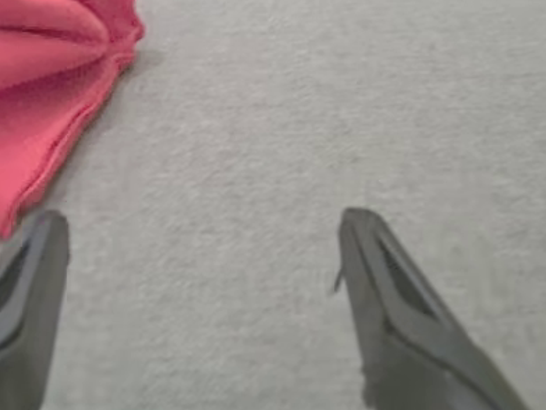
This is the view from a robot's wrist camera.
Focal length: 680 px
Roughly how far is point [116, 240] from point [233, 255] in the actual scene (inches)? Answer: 1.4 inches
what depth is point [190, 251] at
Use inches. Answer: About 7.6 inches.
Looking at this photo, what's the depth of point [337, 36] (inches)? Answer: Its depth is about 11.6 inches.
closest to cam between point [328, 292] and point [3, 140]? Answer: Point [328, 292], it seems.
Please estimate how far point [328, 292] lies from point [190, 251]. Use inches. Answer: approx 1.6 inches
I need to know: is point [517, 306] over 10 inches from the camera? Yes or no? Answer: no
